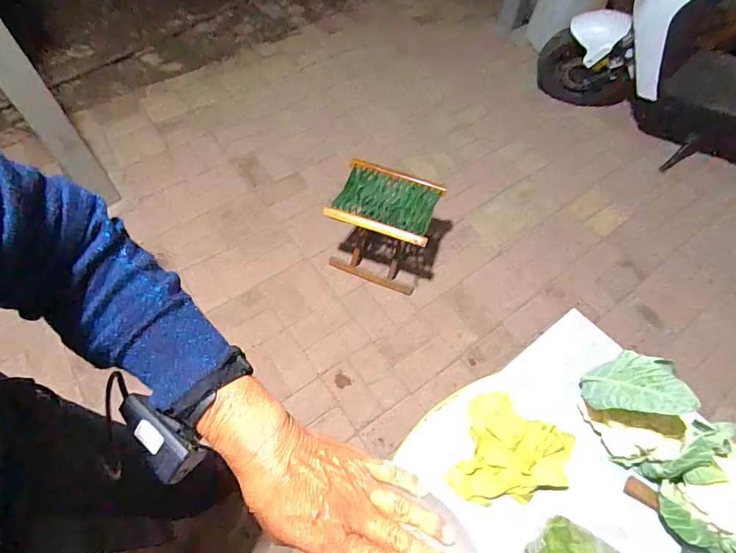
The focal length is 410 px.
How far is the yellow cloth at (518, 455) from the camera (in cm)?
74.5
